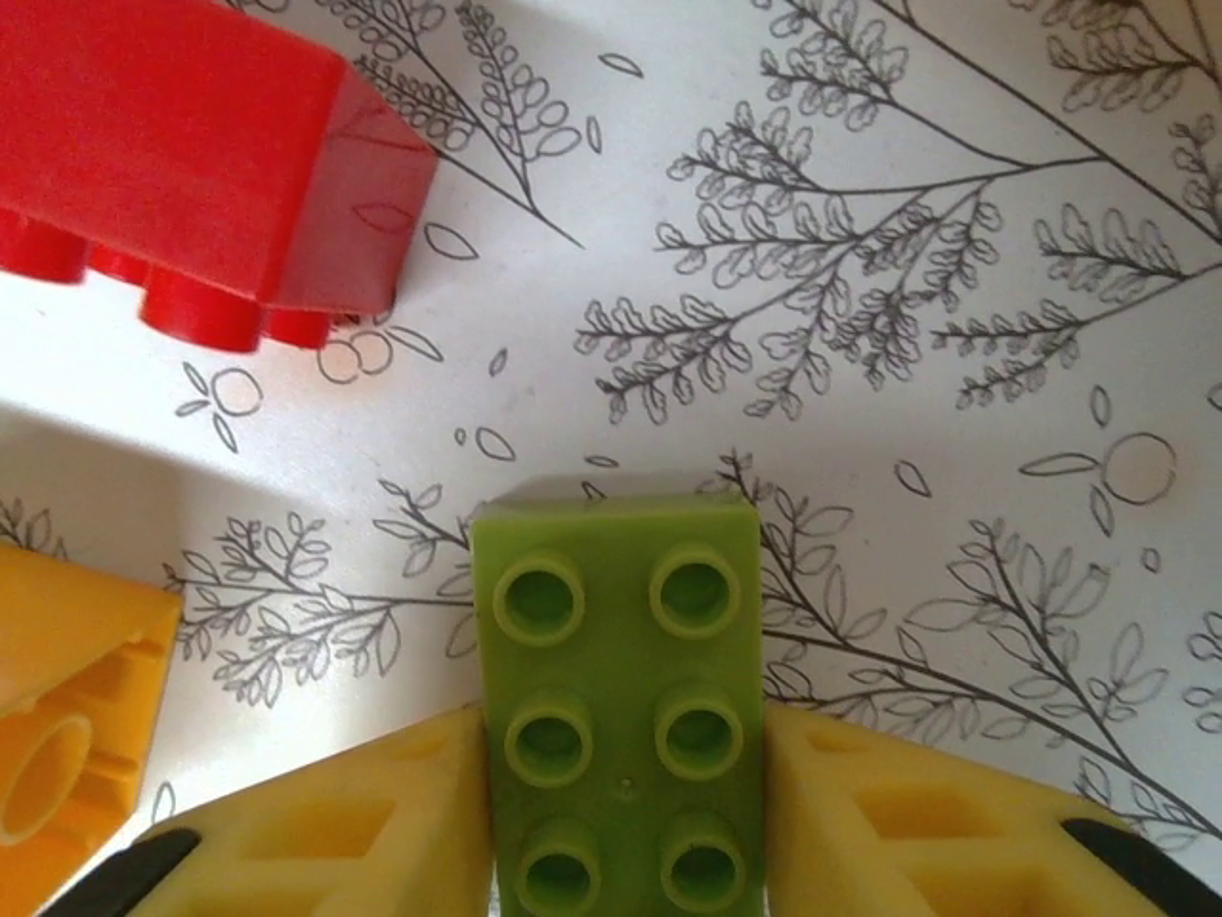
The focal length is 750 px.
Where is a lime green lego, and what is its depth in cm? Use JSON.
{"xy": [621, 688], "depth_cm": 8.1}
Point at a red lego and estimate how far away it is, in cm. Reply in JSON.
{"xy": [172, 153], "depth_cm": 5.3}
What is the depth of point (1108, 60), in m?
0.08
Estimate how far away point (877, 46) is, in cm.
8.2
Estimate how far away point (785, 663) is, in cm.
9.3
